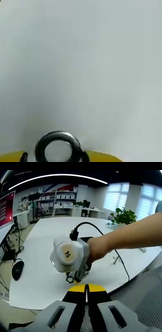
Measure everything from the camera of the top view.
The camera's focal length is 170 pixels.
the surface at (x=60, y=66) observed depth = 140 mm.
depth reading for the white table located at (x=132, y=46) = 157 mm.
less depth (the surface at (x=148, y=96) vs the surface at (x=42, y=138)) = The surface at (x=42, y=138).
depth at the washer located at (x=58, y=151) = 128 mm.
estimated depth of the surface at (x=13, y=62) = 134 mm.
depth to the surface at (x=93, y=30) = 152 mm.
lens-to-surface at (x=43, y=123) distance = 130 mm.
